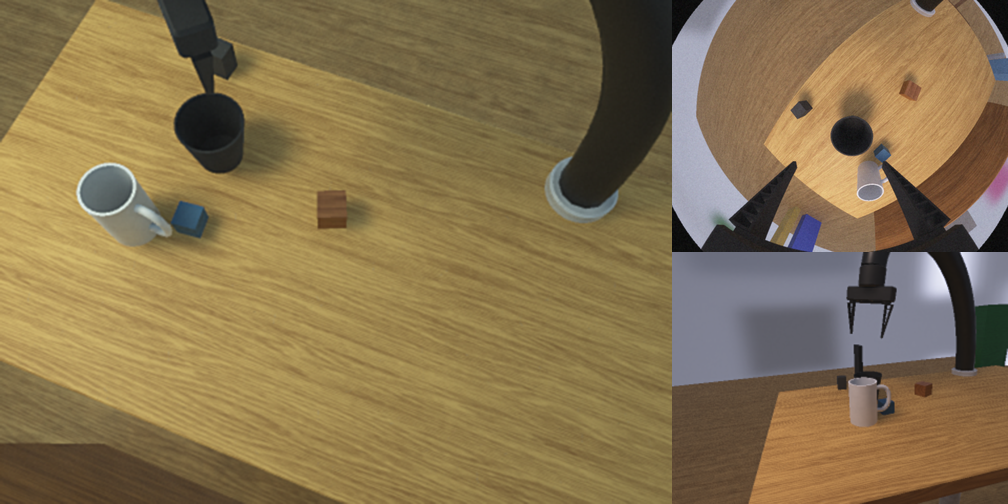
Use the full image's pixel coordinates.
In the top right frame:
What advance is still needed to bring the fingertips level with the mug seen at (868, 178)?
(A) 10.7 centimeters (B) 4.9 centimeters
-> A
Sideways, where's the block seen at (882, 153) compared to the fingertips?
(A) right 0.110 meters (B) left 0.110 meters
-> A
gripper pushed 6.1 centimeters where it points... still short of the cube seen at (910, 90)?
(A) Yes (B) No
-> A
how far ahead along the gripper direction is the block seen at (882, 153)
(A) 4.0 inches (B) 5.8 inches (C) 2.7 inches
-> B
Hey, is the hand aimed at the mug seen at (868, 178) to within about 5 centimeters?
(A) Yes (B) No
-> B
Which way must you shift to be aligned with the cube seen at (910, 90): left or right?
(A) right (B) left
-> A
